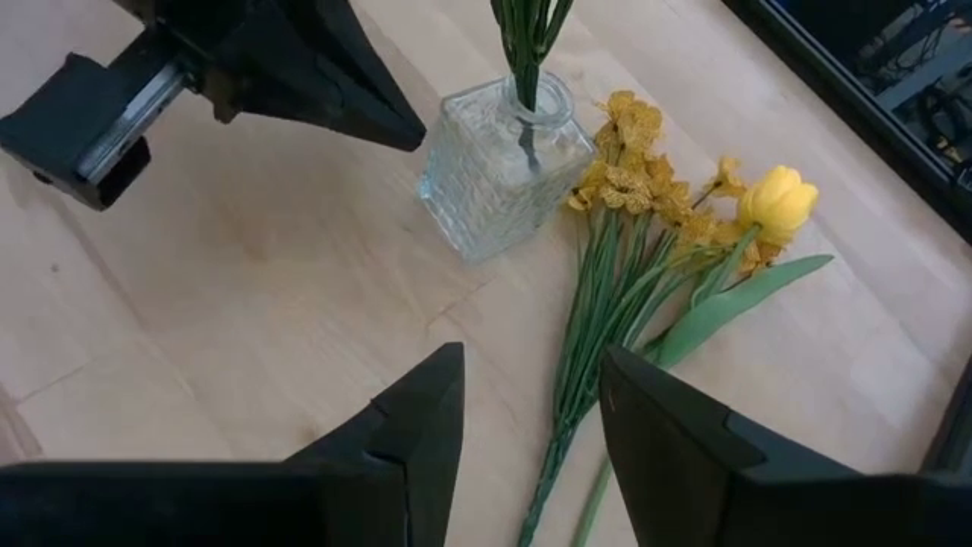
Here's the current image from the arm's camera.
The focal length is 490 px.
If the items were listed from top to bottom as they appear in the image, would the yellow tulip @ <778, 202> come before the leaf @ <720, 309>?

yes

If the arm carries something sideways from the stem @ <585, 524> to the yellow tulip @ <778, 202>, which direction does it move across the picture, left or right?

right

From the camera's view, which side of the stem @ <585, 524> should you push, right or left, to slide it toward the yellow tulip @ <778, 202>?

left

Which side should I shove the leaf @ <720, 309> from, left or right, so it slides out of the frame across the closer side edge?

left

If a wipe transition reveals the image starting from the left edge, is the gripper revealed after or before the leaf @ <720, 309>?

before

